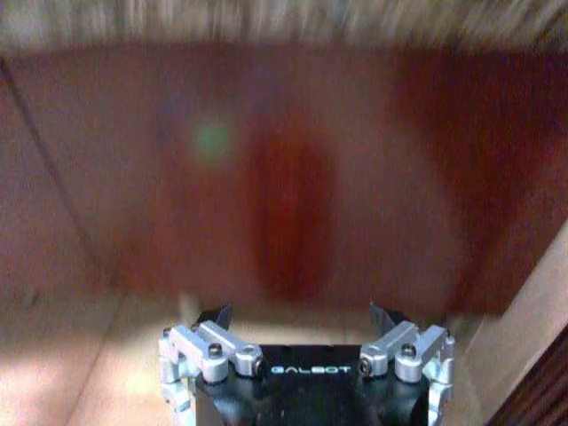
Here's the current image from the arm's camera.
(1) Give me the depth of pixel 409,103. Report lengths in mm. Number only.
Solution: 334
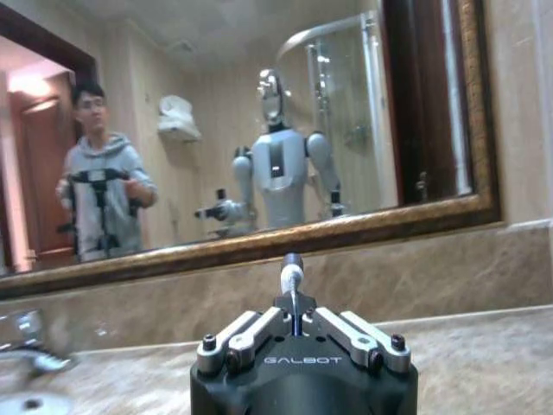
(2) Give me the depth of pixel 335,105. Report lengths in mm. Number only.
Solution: 1703
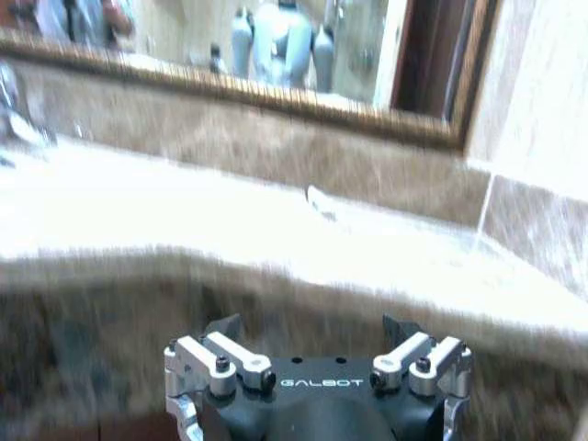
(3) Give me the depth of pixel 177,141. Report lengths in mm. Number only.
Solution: 594
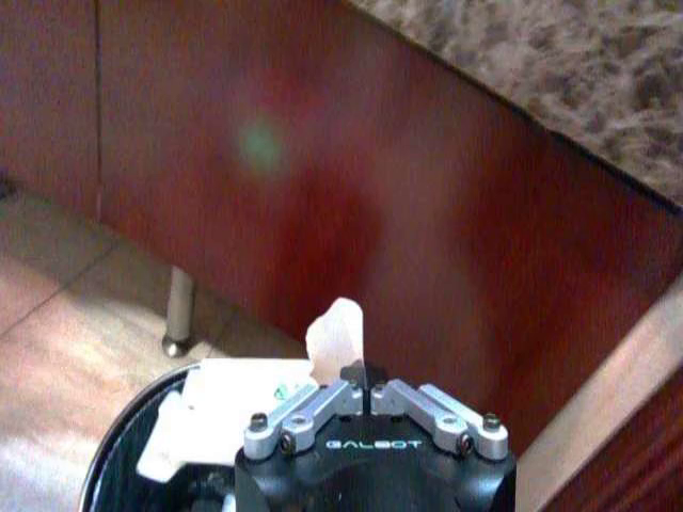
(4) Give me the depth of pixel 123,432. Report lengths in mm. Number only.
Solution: 339
